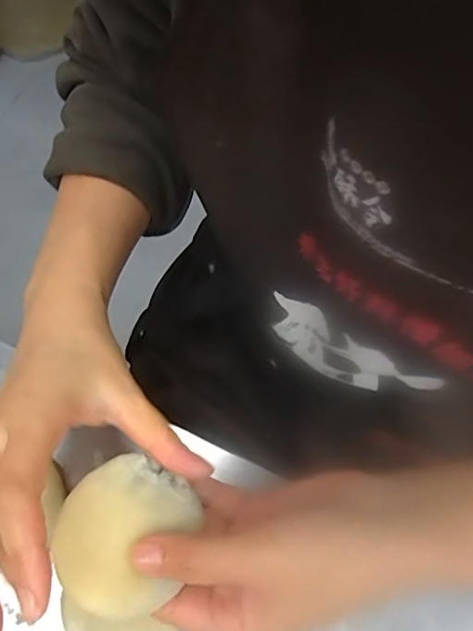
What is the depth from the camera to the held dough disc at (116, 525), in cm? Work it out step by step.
Edges: (128, 453), (128, 624)
Real size parallel to the image plane: about 7.5 cm
Apparent size = 624 - 453 = 171 px
Focal length: about 550 px
Depth = focal length * real size / apparent size = 550 * 7.5 / 171 = 24.1 cm
